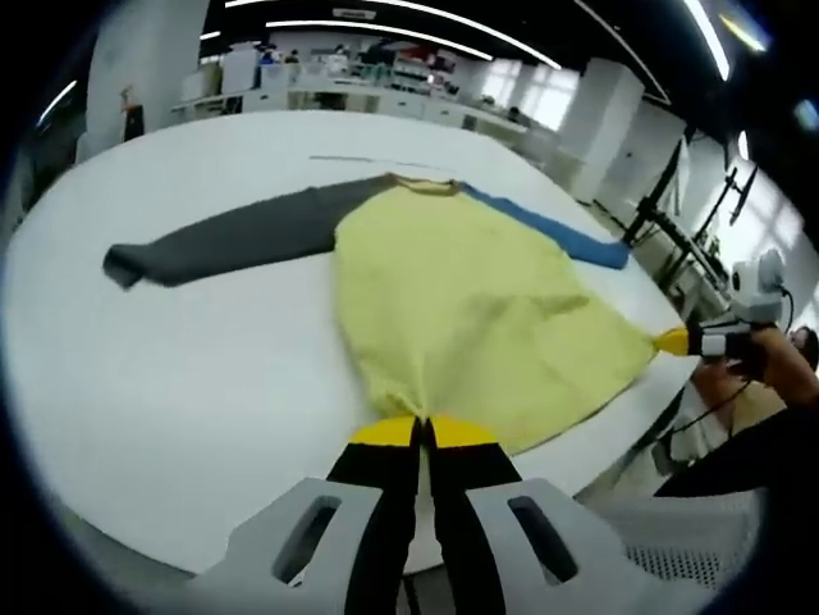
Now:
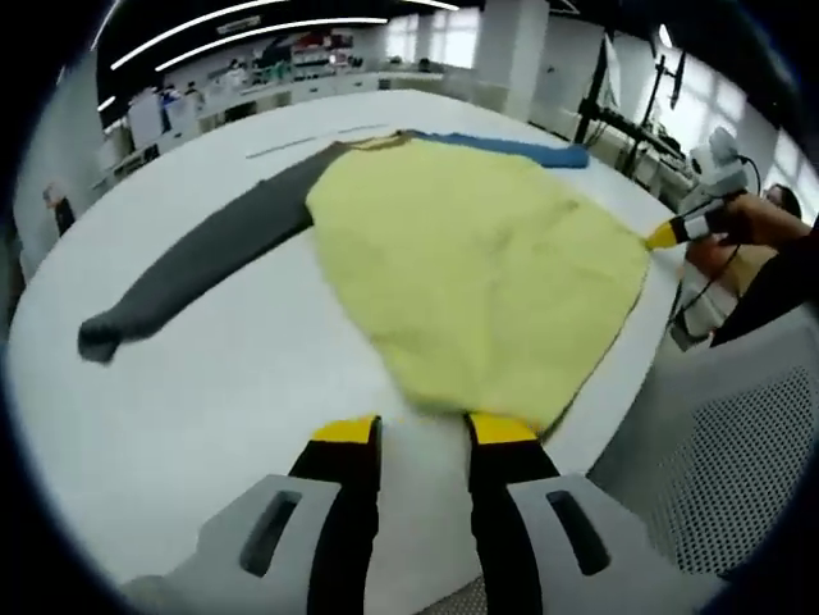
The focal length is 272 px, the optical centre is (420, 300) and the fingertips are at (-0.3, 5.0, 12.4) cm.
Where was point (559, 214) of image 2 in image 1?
[564, 306]
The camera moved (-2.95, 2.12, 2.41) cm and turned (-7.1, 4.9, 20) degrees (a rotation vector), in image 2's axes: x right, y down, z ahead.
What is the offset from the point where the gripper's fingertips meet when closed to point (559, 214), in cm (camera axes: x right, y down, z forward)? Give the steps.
Match in image 1: (564, 306)
Lens distortion: too large to triangulate
Estimated depth: about 27.1 cm
Right of the camera: about 15.9 cm
Down from the camera: about -9.8 cm
From the fingertips = (right, down, depth) - fingertips = (15.9, -9.8, 27.1) - (-0.3, 5.0, 12.4) = (16.2, -14.8, 14.7) cm
Is that point where the fingertips would close? no
